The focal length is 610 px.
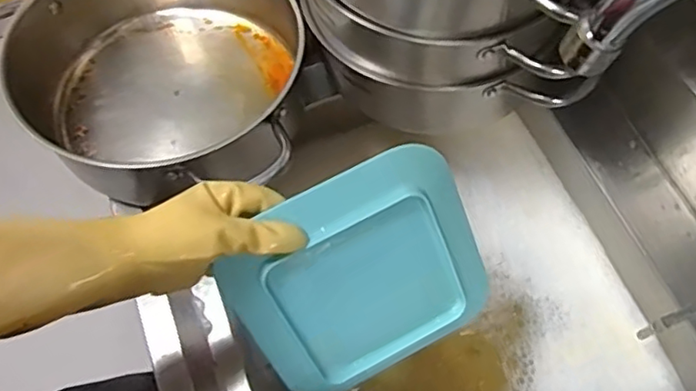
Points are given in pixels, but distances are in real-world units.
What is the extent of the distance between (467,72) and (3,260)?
41.6 centimetres

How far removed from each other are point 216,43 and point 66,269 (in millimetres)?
433

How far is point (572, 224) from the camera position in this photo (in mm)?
713

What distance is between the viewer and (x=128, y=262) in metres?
0.44

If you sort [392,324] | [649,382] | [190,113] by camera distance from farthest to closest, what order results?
[190,113], [649,382], [392,324]

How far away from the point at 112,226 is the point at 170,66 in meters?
0.38

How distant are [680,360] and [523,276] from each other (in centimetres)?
19.3

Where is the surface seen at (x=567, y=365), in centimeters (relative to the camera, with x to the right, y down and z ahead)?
(24.5, 19.0, 65.2)

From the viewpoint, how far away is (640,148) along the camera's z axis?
65.2 centimetres

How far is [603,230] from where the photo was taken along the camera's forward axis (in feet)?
2.28

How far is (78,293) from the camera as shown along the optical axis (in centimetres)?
43.3

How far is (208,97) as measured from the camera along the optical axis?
74.5 centimetres

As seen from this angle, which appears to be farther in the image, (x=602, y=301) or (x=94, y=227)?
(x=602, y=301)

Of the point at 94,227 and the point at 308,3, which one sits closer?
the point at 94,227

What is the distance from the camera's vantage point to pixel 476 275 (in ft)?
1.88

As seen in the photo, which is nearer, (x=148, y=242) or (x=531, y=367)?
(x=148, y=242)

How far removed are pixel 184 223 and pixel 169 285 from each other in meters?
0.06

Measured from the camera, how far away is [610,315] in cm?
65.8

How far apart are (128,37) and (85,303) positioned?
17.71 inches

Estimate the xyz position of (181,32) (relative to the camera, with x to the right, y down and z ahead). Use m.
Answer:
(-0.208, -0.206, 0.795)

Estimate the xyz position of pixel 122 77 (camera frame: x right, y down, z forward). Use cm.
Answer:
(-26.9, -14.1, 76.2)

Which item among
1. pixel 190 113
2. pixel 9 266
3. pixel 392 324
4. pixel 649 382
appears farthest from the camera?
pixel 190 113

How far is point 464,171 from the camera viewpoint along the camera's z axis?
2.519 feet
